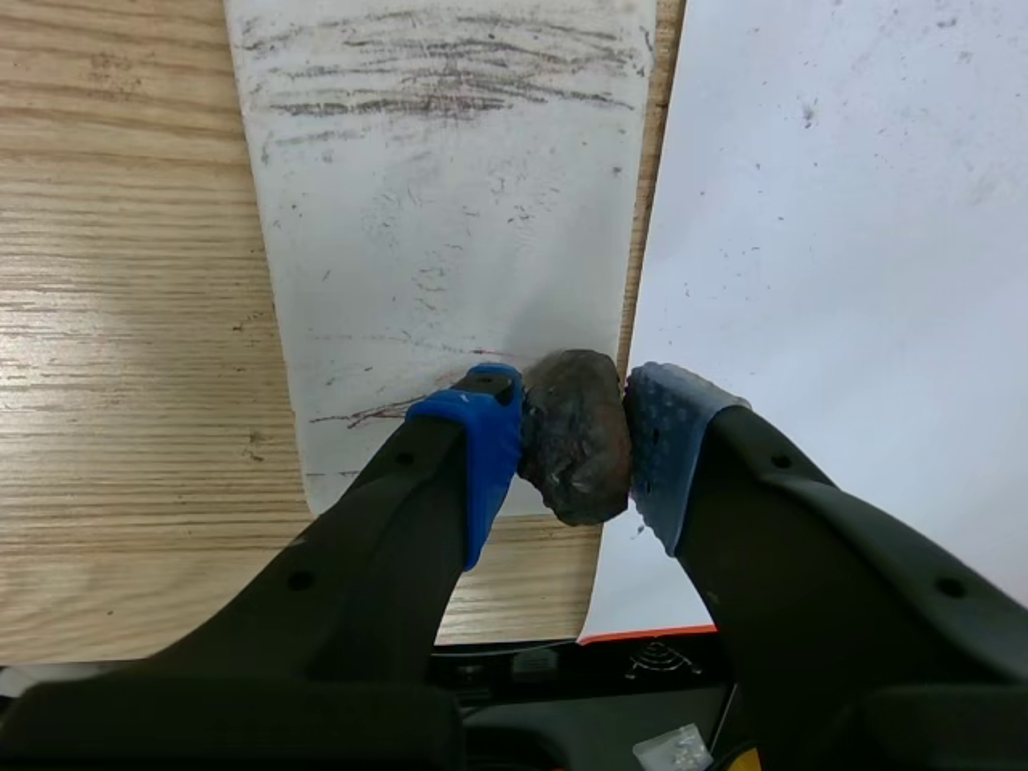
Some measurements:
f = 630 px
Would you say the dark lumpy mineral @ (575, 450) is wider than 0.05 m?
no
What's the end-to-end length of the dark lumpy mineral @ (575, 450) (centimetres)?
3.6 cm
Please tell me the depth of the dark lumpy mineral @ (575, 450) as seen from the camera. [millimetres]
127 mm
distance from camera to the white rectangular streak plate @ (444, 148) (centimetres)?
9.5 cm
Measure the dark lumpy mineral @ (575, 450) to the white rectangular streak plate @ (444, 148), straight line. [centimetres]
6.2 cm
